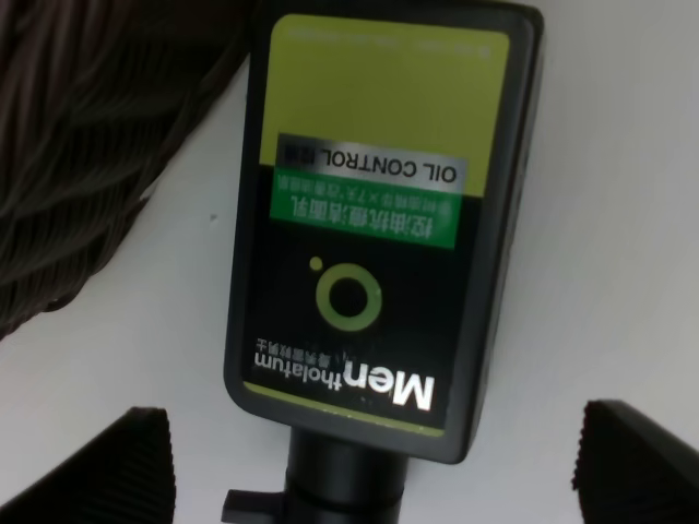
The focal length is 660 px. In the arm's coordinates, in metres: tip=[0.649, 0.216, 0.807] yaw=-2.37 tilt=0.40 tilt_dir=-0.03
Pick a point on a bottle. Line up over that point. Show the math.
Bottle: pixel (382, 219)
Spot straight below the gripper: (403, 384)
Error right in the image ≈ -0.004 m
Error up in the image ≈ 0.037 m
Image right, in the arm's axes = (cos(yaw), sin(yaw)) = (cos(-2.37), sin(-2.37)) = (-0.717, -0.697)
Image up, in the arm's axes = (-sin(yaw), cos(yaw)) = (0.697, -0.717)
Move = error right × image right + error up × image up = -0.004 × (-0.717, -0.697) + 0.037 × (0.697, -0.717) = (0.029, -0.024) m
Goal = tip + move = (0.649, 0.216) + (0.029, -0.024) = (0.678, 0.192) m
Length of the move = √(0.029² + (-0.024)²) = 0.038 m
Lined up before the move (within 0.02 m)? 0.038 ≥ 0.02, so no
